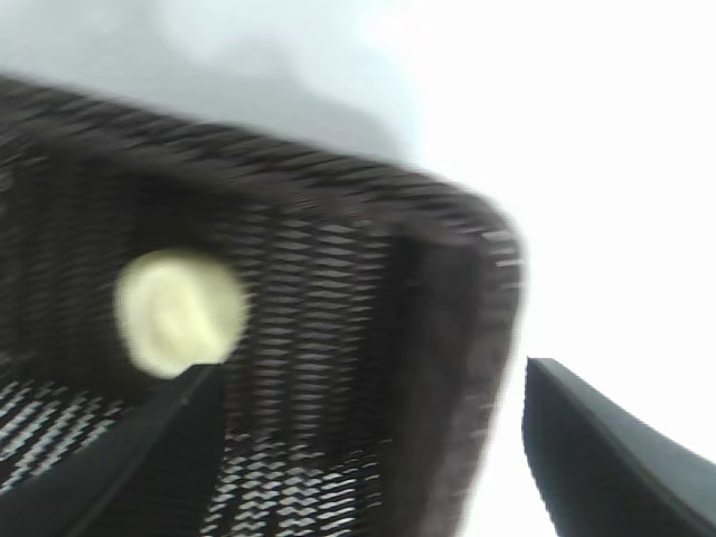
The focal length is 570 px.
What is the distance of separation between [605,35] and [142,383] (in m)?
0.290

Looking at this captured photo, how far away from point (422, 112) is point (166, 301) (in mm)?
164

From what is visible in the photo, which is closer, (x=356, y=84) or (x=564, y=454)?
(x=564, y=454)

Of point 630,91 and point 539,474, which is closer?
point 539,474

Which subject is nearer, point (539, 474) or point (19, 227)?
point (539, 474)

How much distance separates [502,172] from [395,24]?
0.301ft

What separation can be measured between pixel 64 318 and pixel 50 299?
0.49 inches

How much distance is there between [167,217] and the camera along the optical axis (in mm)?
307

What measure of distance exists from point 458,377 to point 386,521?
85 millimetres

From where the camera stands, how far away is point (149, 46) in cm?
30.9

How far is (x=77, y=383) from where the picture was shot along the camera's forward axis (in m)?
0.295

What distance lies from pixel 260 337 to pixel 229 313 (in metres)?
0.020

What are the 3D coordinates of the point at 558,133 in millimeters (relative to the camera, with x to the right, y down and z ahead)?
(95, -59, 280)

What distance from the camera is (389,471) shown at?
11.74 inches

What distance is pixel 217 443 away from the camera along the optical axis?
0.383ft

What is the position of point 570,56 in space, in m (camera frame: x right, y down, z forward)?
(0.100, -0.096, 0.277)

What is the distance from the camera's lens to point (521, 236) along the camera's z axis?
0.934ft

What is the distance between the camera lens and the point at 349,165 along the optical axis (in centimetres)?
26.0

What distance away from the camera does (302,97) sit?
11.72 inches

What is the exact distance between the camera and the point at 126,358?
0.311m

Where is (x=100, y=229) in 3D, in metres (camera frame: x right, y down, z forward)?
(-0.136, -0.014, 0.300)
